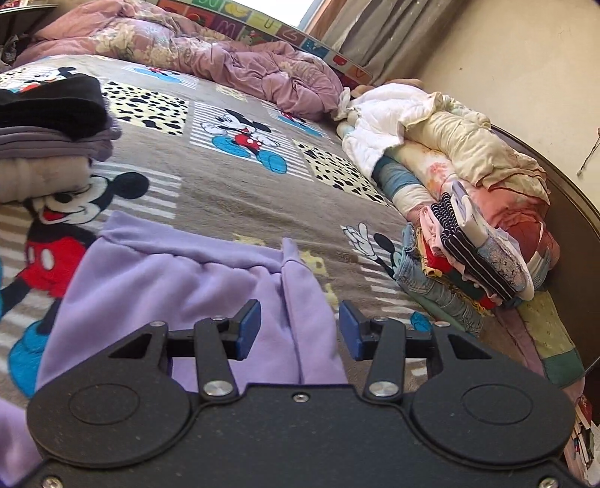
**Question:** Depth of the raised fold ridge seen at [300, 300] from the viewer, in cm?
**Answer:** 29.7

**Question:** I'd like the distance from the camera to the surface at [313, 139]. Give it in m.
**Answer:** 0.998

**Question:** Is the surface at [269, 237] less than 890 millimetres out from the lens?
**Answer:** Yes

